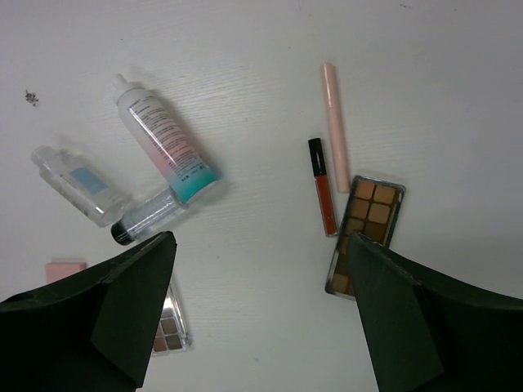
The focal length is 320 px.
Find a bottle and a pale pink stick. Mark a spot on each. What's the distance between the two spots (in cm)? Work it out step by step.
Bottle: pixel (64, 171), depth ≈ 35.4 cm
Pale pink stick: pixel (333, 108), depth ≈ 32.2 cm
Gap across the image ≈ 29.6 cm
Depth gap = 35.4 - 32.2 = 3.2 cm
Distance = √(gap across the image² + depth gap²) = √(29.6² + 3.2²) = 29.8 cm
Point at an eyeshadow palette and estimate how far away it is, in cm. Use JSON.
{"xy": [374, 199], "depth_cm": 32.3}
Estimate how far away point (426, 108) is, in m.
0.309
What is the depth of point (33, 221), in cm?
41.1
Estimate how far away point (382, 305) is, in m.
0.105
